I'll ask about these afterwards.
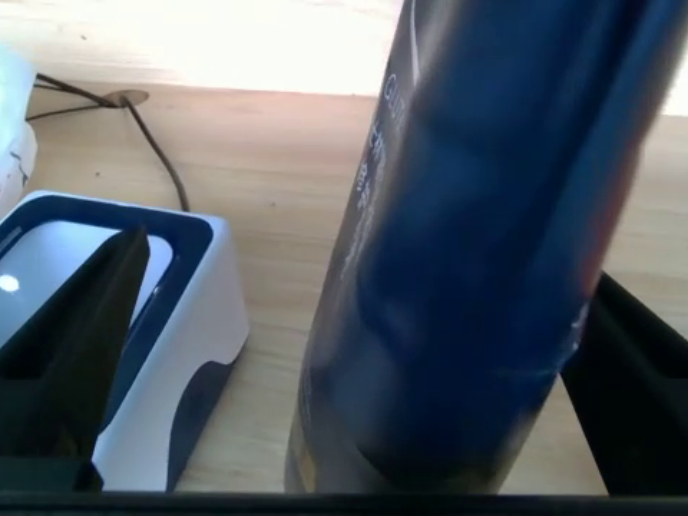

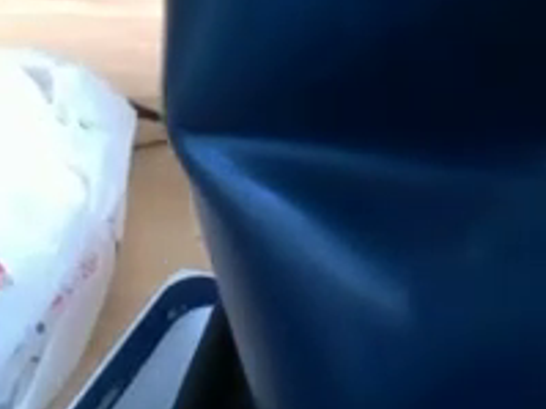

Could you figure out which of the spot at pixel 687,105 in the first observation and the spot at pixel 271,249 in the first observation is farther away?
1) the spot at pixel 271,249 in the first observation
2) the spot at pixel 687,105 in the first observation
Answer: 2)
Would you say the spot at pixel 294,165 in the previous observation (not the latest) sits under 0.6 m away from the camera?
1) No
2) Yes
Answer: 2)
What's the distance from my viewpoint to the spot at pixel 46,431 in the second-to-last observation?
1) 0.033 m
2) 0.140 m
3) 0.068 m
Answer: 3)
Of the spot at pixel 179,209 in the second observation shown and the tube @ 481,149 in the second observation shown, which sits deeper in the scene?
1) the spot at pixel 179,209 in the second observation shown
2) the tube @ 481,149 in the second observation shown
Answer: 1)
